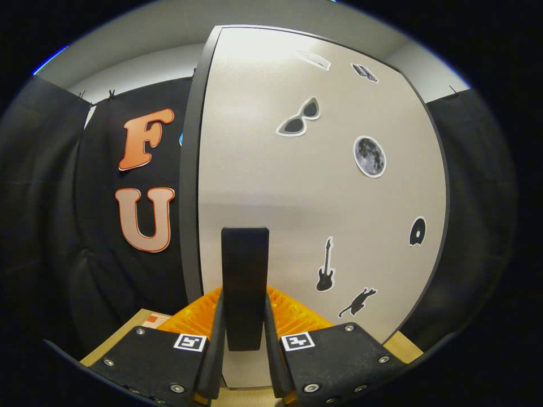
From the viewpoint of this photo, the spot at pixel column 246, row 200 is 15cm away.
The camera is separated from the spot at pixel column 194, row 133 by 14cm.
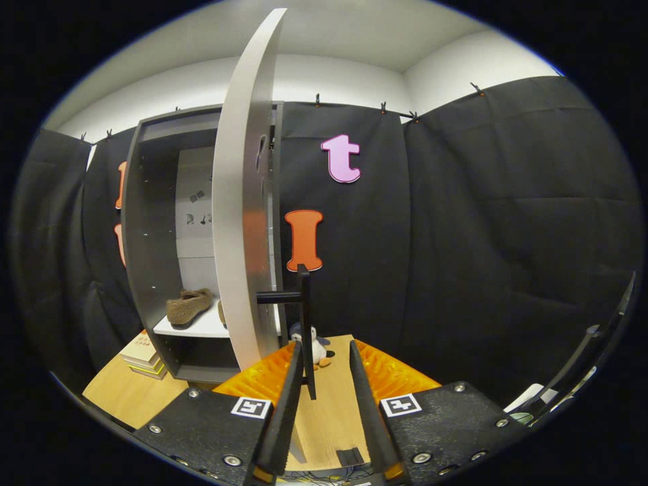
From the viewpoint of this photo, the spot at pixel column 335, row 273 is 115cm away.
The camera is separated from the spot at pixel column 370, row 90 by 131cm.
